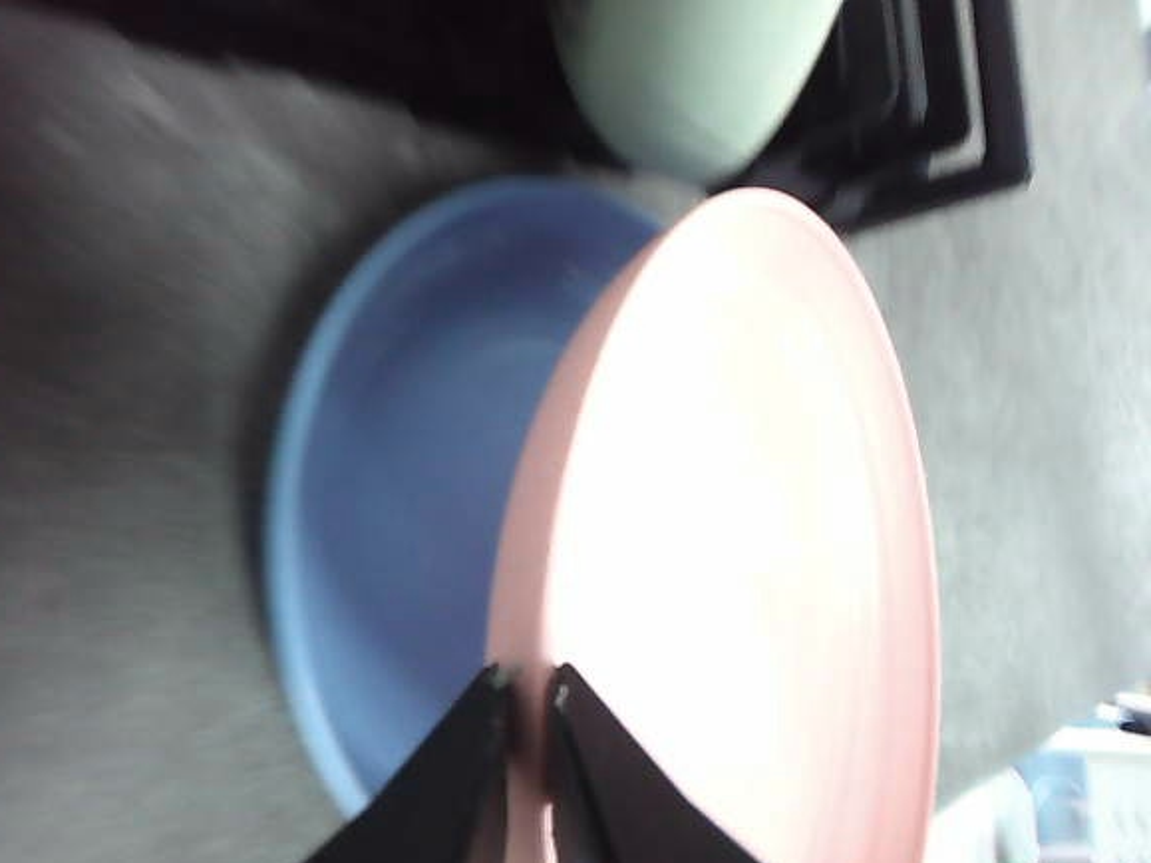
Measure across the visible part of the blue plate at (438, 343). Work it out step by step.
True size ≈ 15.1 cm
Opposite edges: (301, 735), (525, 180)
Size in the image = √((525 - 301)² + (735 - 180)²) = 598 px
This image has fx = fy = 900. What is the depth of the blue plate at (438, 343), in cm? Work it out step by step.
Distance = focal length · true size / size in the image = 900 · 15.1 / 598 = 22.7 cm
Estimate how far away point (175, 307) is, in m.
0.20
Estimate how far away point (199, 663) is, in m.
0.20
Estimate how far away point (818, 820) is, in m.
0.23
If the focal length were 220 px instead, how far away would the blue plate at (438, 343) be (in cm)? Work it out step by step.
Distance = focal length · true size / size in the image = 220 · 15.1 / 598 = 5.6 cm
